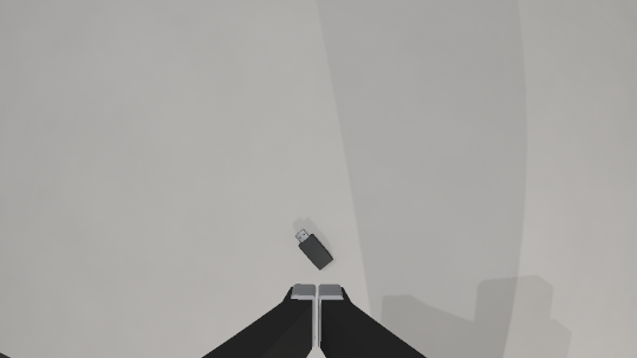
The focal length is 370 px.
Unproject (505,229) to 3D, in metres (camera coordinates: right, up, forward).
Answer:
(0.152, -0.041, 0.270)

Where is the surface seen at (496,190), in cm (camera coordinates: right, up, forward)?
(14.3, -0.9, 26.9)

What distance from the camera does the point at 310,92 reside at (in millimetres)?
264

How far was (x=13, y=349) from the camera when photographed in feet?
0.848

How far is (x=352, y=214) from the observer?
0.266 meters

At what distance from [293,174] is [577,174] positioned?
0.250 meters

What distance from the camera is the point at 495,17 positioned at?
268 mm

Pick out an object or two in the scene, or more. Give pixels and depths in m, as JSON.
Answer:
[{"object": "plug", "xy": [313, 249], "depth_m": 0.260}]

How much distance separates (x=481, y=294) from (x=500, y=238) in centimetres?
4.9

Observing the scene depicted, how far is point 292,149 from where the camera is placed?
0.867 feet

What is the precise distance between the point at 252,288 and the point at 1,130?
284mm

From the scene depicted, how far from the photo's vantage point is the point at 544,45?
269 millimetres

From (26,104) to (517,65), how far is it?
0.436 metres

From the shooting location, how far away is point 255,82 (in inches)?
10.35

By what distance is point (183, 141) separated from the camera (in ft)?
0.859
